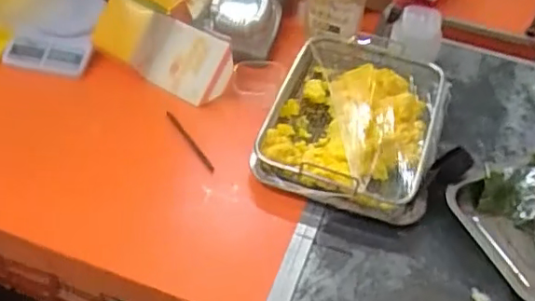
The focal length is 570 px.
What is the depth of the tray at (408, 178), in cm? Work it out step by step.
Opposite edges: (271, 105), (436, 153)
Real span ~ 25.4 cm
Span in pixels = sqrt((436 - 271)**2 + (153 - 105)**2) = 172 px
Depth = focal length * real span / span in pixels = 570 * 25.4 / 172 = 84.2 cm
